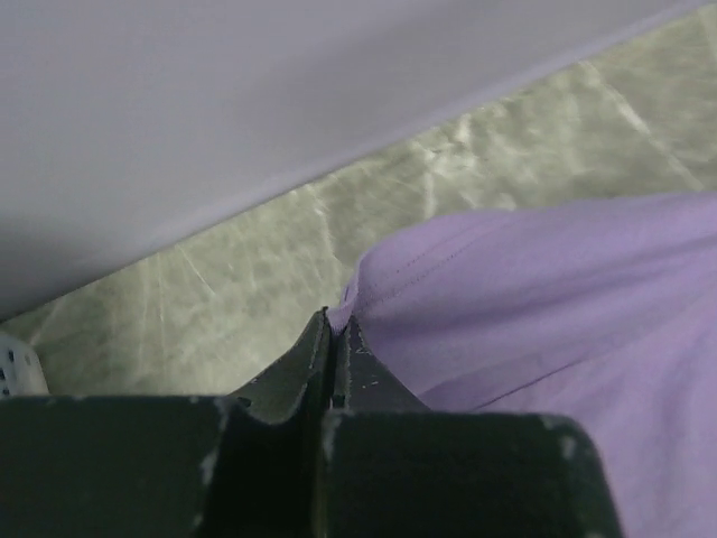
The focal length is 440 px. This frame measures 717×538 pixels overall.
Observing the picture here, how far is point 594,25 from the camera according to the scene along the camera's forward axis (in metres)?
0.254

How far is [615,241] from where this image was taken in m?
0.169

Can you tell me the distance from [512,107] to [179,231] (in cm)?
21.8

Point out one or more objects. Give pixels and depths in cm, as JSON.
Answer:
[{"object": "purple cloth", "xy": [538, 303], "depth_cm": 17.5}]

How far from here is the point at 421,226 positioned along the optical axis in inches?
6.55

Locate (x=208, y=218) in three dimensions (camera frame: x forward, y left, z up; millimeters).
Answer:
(262, 88, 32)

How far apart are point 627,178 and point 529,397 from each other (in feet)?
0.528

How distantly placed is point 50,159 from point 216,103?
70 millimetres

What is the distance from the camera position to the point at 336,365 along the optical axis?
3.88 inches

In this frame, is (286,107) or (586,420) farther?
(286,107)

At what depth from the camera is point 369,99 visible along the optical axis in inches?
9.01

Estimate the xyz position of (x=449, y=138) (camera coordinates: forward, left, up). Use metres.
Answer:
(0.270, -0.057, 0.082)

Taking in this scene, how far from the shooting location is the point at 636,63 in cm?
27.7

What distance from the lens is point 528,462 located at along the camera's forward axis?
0.102 ft

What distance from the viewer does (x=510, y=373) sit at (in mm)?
182

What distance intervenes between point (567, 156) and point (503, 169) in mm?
40

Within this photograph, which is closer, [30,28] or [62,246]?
[30,28]

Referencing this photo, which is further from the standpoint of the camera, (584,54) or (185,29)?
(584,54)
